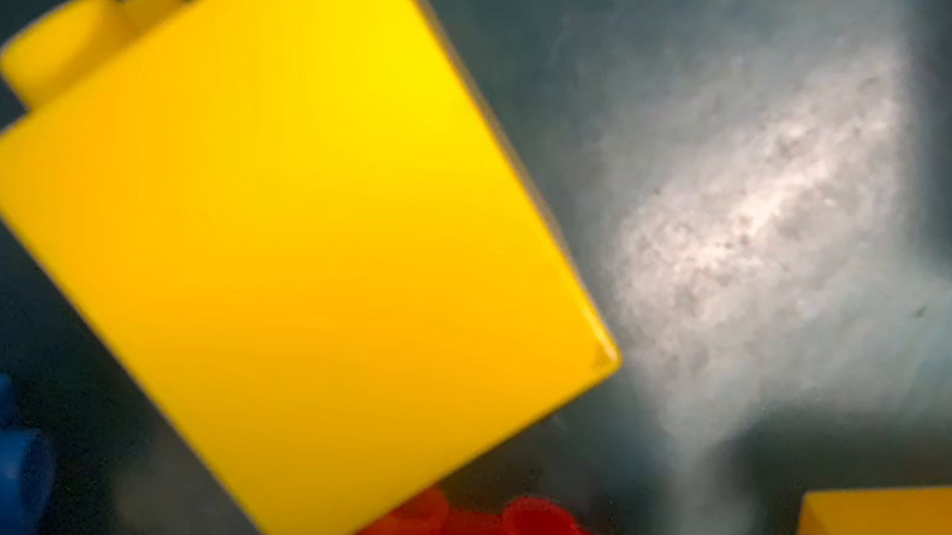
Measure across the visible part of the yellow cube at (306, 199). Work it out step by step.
Actual size ≈ 3.4 cm
Edge pixels: (95, 331), (475, 94)
Size in pixels = √((475 − 95)² + (331 − 94)²) = 448 px
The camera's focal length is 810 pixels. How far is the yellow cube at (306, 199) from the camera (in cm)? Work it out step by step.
Distance from the camera = focal length × actual size / size in pixels = 810 × 3.4 / 448 = 6.1 cm
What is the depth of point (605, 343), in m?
0.067
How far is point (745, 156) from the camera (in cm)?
9.6
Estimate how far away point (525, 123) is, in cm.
9.2
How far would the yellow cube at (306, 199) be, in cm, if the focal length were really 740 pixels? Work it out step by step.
Distance from the camera = focal length × actual size / size in pixels = 740 × 3.4 / 448 = 5.6 cm
